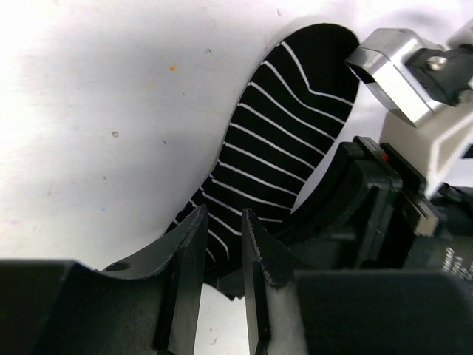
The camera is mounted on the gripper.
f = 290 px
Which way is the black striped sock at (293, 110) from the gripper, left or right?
right
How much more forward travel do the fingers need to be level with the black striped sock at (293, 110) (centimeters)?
6.5
